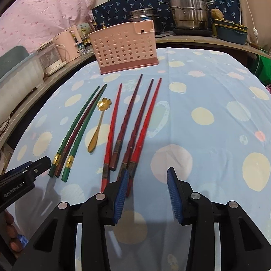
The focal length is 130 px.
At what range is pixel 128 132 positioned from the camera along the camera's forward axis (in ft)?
0.586

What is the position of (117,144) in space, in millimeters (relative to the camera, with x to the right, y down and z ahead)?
(-23, 12, 165)

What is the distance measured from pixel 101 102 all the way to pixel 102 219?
0.208 meters

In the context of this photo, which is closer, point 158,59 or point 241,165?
point 241,165

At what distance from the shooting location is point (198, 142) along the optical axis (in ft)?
0.461

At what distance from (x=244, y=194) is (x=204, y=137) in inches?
3.38

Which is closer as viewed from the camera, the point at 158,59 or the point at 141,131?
the point at 141,131

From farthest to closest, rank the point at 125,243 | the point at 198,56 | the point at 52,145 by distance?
1. the point at 198,56
2. the point at 52,145
3. the point at 125,243

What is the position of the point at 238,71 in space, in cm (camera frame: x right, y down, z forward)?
(28.3, -18.8, 24.3)

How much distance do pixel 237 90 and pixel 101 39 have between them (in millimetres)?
371

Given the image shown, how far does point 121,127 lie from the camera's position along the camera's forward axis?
185 millimetres

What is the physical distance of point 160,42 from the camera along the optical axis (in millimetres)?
571

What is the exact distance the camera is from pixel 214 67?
0.267 metres

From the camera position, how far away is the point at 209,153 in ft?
0.417

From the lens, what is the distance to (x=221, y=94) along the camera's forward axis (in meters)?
0.188

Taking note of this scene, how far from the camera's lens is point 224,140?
13.2 cm

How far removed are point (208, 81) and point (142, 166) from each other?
0.220 metres
